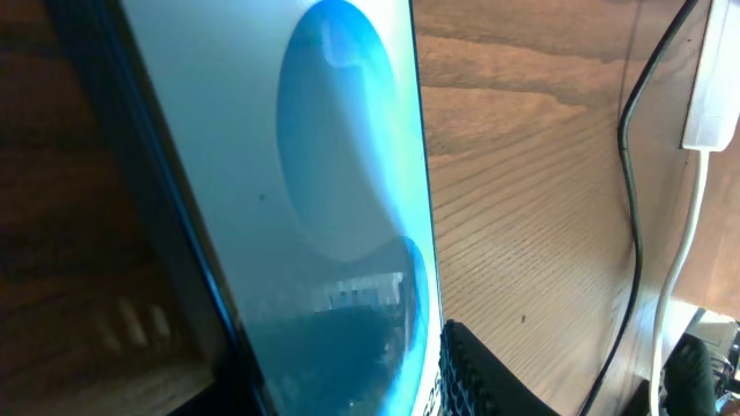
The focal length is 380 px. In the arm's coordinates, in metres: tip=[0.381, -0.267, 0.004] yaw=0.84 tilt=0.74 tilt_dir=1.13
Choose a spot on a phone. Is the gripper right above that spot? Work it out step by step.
Phone: pixel (252, 93)
Spot straight below the gripper: (369, 341)
Offset right in the picture ≈ -0.026 m
Offset up in the picture ≈ 0.060 m
Picture right, in the arm's axes = (cos(yaw), sin(yaw)) = (cos(0.84), sin(0.84)) = (0.667, 0.745)
Picture up, in the arm's axes = (-sin(yaw), cos(yaw)) = (-0.745, 0.667)
Move = offset right · picture right + offset up · picture up = -0.026 · (0.667, 0.745) + 0.060 · (-0.745, 0.667) = (-0.062, 0.021) m
Target = tip + move = (0.381, -0.267) + (-0.062, 0.021) = (0.319, -0.246) m
Distance to move = √((-0.062)² + 0.021²) = 0.065 m
Lined up (within 0.02 m)? 0.065 ≥ 0.02, so no
